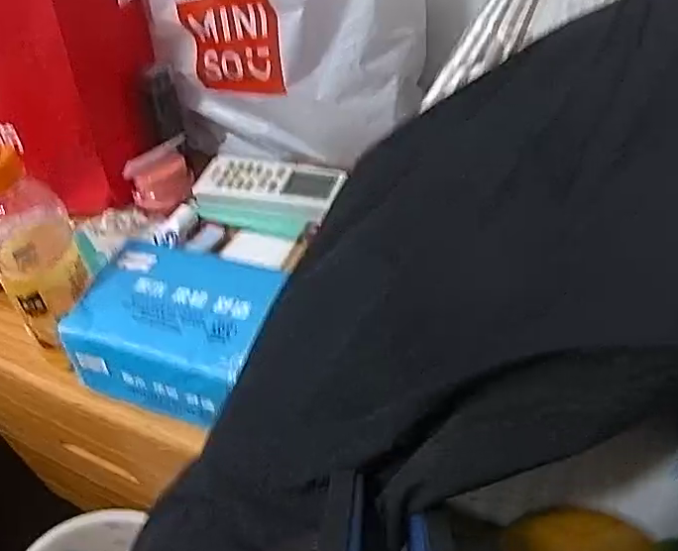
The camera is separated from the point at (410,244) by 0.18 m.
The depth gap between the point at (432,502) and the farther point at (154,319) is 0.22 m.
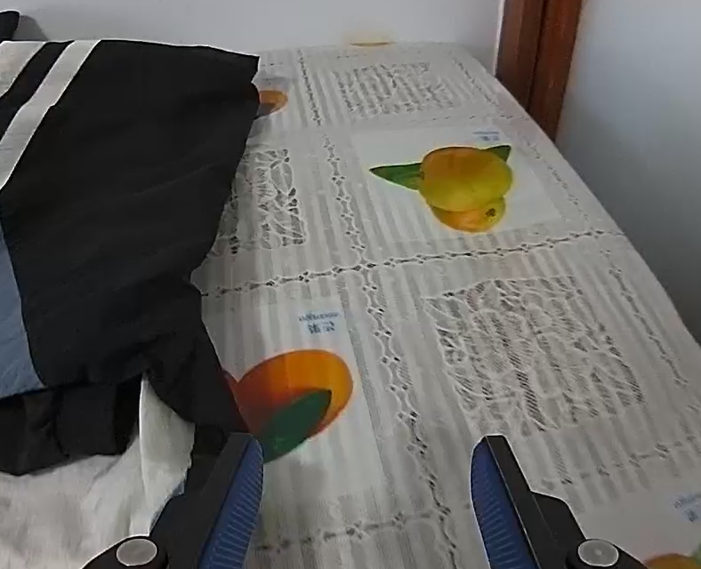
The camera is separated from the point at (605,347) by 0.23 m.
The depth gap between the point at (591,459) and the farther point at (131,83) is 0.15 m.
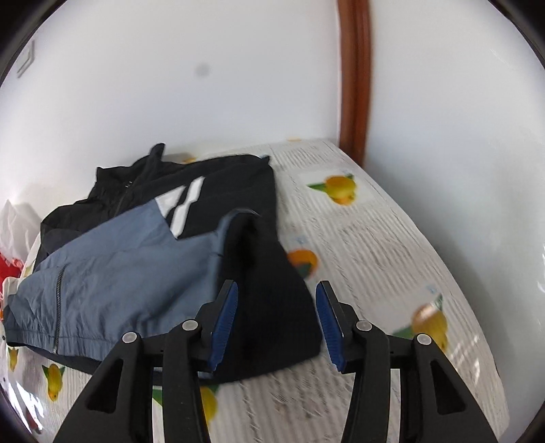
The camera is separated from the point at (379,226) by 0.26 m.
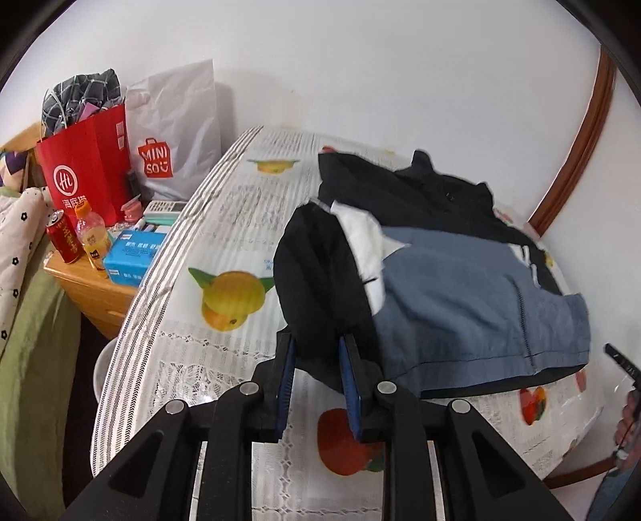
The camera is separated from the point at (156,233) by 0.36 m.
